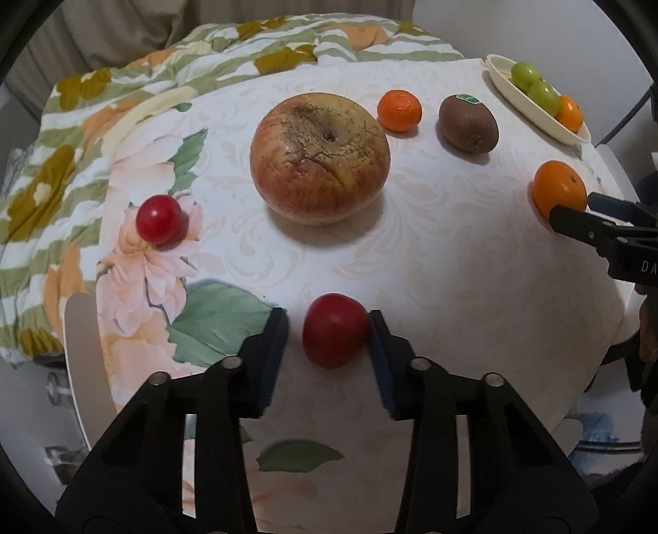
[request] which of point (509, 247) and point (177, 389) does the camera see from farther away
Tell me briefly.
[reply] My answer is point (509, 247).
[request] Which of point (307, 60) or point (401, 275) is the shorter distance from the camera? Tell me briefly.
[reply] Point (401, 275), it seems.
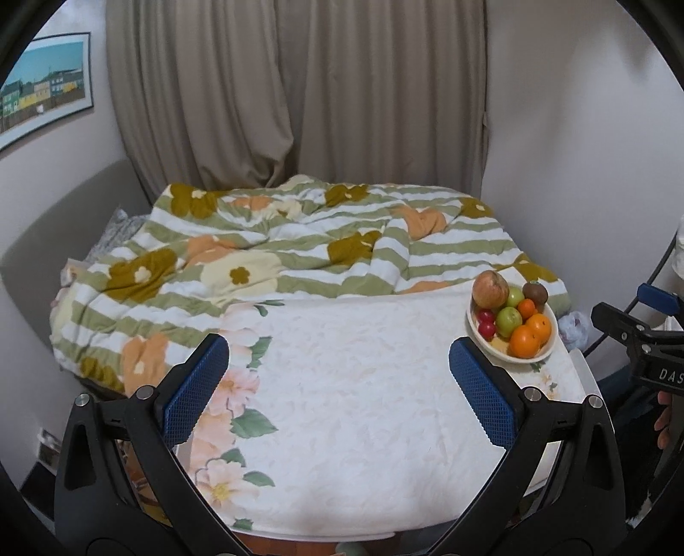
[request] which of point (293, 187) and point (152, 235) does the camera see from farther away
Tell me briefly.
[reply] My answer is point (293, 187).
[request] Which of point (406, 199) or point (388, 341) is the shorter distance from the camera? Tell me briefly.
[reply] Point (388, 341), it seems.
